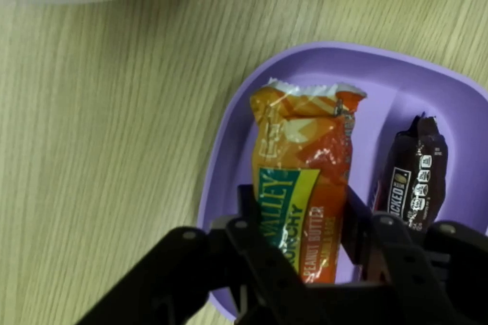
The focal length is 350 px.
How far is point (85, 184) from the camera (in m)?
0.22
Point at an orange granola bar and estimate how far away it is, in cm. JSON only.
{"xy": [299, 144], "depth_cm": 14.0}
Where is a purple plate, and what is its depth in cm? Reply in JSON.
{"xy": [478, 144], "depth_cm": 22.5}
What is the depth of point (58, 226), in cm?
22.5
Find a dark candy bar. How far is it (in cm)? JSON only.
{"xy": [418, 177], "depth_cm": 20.4}
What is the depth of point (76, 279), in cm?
23.4
